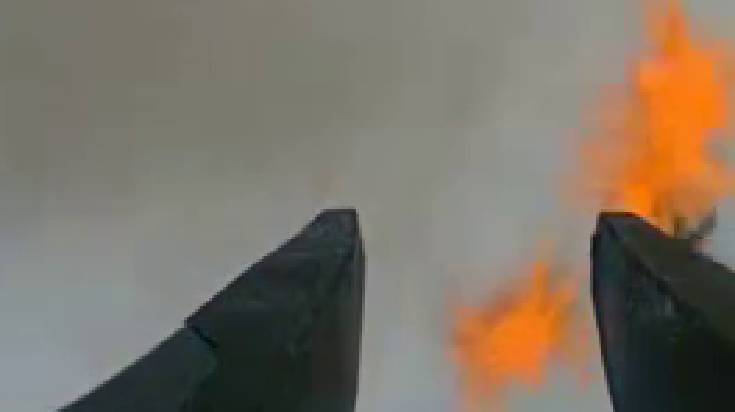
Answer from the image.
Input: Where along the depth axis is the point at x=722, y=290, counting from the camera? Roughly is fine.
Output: 8 cm
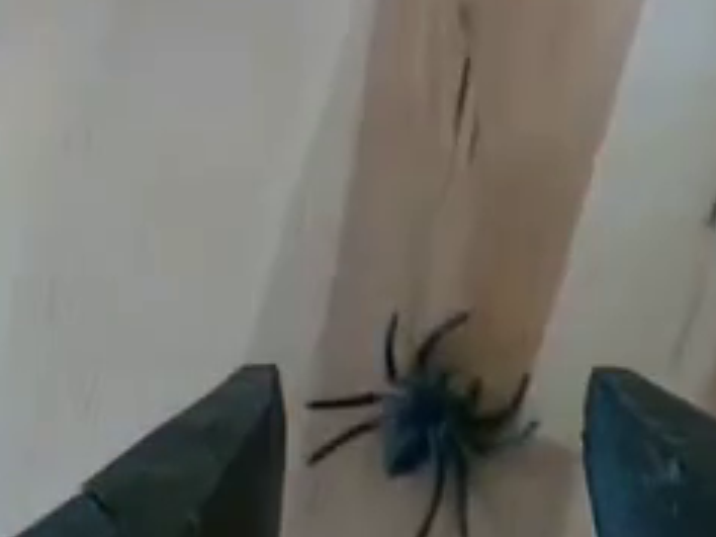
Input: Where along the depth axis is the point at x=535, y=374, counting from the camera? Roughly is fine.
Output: 15 cm
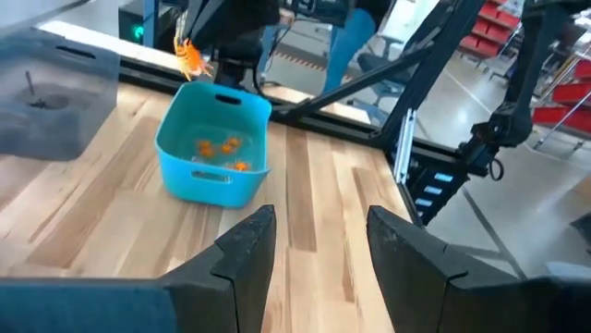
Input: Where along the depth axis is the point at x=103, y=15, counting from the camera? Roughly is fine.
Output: 287 cm
